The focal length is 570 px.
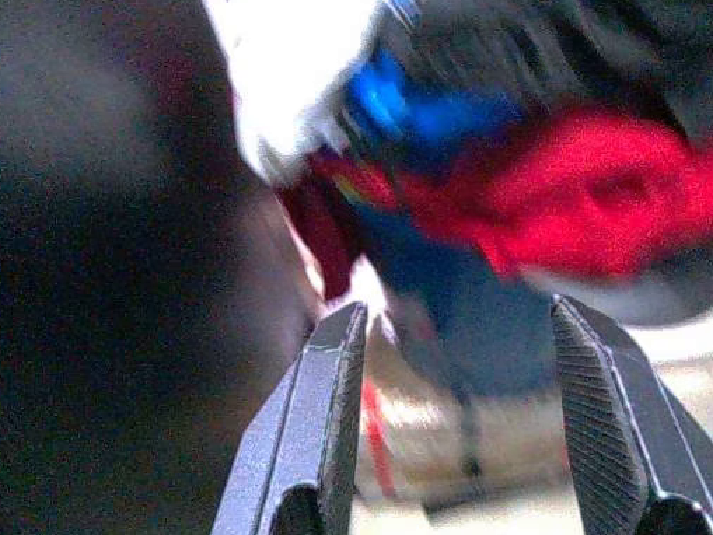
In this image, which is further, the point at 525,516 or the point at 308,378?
the point at 525,516

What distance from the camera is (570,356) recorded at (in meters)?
0.10

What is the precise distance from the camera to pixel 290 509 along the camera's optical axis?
0.228ft

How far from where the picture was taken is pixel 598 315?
97 millimetres

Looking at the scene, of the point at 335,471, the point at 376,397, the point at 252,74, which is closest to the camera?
the point at 335,471

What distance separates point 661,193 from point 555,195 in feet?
0.17

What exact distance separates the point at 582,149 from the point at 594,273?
0.216ft

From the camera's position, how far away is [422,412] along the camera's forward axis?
2.114 ft

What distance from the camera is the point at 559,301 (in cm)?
10.8

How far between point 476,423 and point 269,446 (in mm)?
594

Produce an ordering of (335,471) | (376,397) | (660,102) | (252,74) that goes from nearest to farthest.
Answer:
(335,471)
(660,102)
(252,74)
(376,397)

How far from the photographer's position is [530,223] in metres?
0.31

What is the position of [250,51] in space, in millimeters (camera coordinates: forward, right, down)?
(360, -66, -135)

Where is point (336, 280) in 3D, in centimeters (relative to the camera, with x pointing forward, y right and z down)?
(55.0, -1.8, 1.3)

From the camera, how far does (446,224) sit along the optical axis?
340 millimetres

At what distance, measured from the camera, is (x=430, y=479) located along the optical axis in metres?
0.71

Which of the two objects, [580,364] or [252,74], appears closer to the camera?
[580,364]

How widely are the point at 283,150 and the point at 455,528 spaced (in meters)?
0.66

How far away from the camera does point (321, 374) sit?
0.09 meters

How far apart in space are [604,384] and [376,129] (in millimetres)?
261

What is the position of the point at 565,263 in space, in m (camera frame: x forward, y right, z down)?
(0.300, 0.111, -0.002)

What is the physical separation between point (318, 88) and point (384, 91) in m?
0.04

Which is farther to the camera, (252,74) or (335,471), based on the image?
(252,74)
